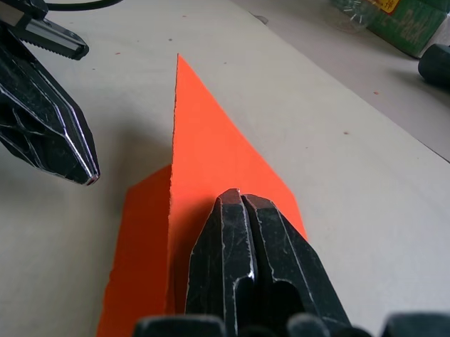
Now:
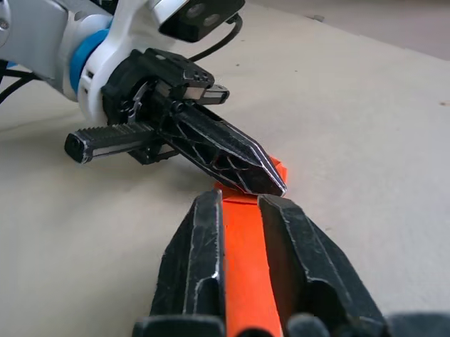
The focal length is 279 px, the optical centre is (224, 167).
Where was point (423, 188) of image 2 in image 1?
[314, 208]
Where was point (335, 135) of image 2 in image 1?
[249, 139]
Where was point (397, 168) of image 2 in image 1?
[297, 184]
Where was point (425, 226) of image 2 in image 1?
hidden
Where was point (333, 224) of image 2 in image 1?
hidden
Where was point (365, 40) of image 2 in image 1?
[298, 54]
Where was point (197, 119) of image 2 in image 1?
moved
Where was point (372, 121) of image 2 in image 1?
[286, 133]
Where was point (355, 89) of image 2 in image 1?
[278, 98]
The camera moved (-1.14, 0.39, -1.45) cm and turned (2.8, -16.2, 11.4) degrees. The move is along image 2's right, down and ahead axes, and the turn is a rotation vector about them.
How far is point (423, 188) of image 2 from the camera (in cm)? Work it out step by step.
Same point in image 1: (314, 208)
Lens distortion: small
Corrected for the turn = (314, 208) rotated by (-2.8, 16.2, -11.4) degrees = (423, 199)
Disparity in y = 199 - 188 = 11 px
Pixels from centre = 199 - 167 = 32 px
Depth = (focal length * move down - pixels from centre * move ahead) / disparity = (279 * 0.39 - 32 * (-1.45)) / 11 = (108.81 - (-46.4)) / 11 = 155.21 / 11 = 14.1 cm
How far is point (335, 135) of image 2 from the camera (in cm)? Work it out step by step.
Same point in image 1: (249, 139)
Lens distortion: small
Corrected for the turn = (249, 139) rotated by (-2.8, 16.2, -11.4) degrees = (327, 138)
Disparity in x = 327 - 335 = -8 px, too small to triangulate
Estimated depth ~ 18.1 cm
